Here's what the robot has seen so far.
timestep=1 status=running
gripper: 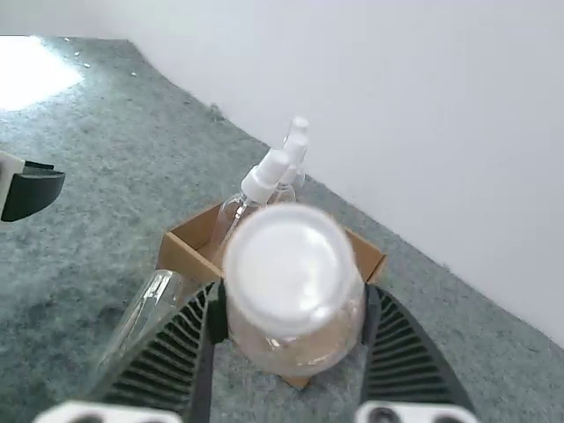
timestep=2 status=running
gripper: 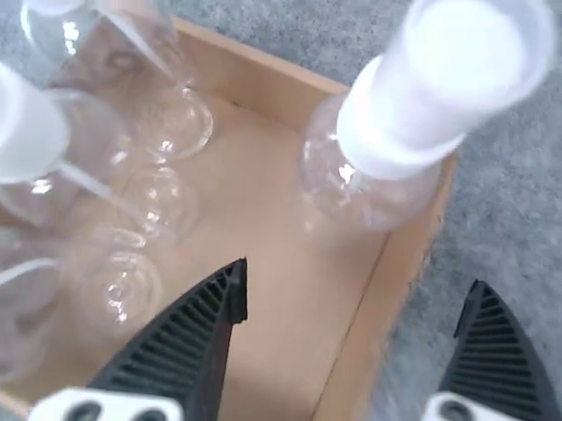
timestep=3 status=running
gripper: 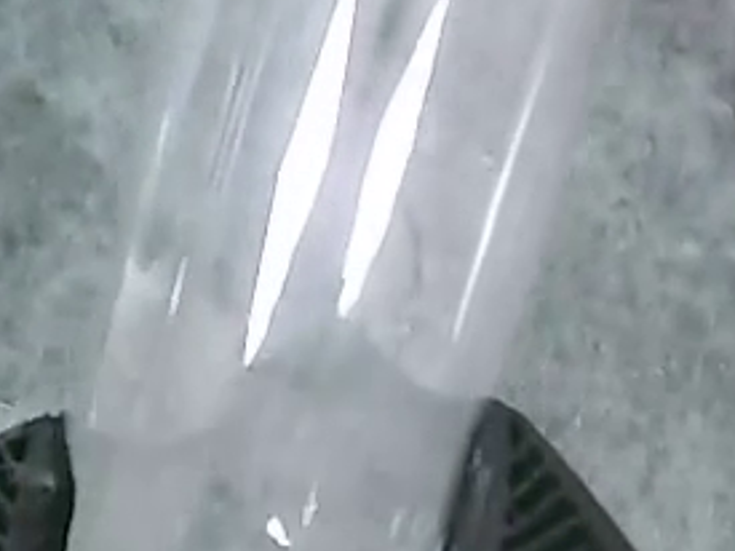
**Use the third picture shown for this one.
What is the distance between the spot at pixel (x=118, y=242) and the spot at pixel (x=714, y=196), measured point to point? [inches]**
4.1 inches

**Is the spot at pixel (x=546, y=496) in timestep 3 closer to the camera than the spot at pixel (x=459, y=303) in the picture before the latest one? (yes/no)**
Yes

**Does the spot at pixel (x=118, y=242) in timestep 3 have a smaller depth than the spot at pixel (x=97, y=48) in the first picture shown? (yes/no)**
Yes

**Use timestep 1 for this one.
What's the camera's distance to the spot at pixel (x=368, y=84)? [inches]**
22.1 inches

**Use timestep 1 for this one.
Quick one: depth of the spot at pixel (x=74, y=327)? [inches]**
12.1 inches

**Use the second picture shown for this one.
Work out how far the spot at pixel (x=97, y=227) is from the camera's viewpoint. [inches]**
8.0 inches

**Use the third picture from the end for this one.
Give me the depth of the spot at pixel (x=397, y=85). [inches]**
21.3 inches

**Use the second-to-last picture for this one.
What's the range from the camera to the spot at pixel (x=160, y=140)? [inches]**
8.3 inches

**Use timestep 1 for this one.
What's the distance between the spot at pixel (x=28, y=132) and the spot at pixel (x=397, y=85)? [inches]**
18.4 inches

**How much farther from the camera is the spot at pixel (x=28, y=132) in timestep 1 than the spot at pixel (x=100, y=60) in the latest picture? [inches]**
10.7 inches

